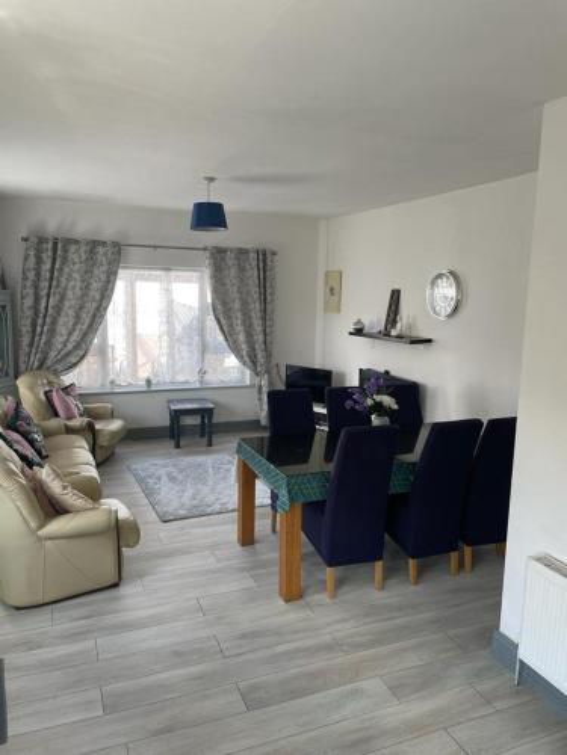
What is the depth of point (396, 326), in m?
5.582
